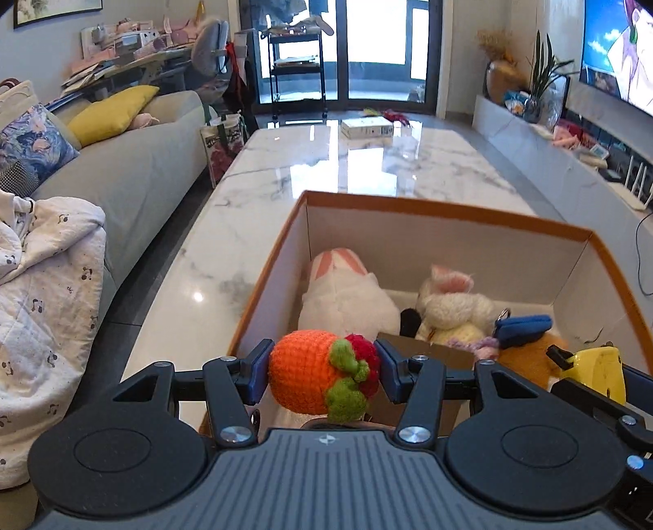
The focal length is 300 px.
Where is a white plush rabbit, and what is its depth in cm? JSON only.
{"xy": [347, 297], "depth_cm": 20.1}
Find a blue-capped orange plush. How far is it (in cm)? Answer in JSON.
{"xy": [526, 350], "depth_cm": 14.7}
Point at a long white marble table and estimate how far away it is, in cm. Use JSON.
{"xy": [367, 171], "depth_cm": 49.4}
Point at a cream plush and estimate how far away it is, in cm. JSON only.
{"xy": [453, 305], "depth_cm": 18.2}
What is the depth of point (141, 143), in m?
0.770
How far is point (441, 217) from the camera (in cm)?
21.9
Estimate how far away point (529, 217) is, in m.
0.200
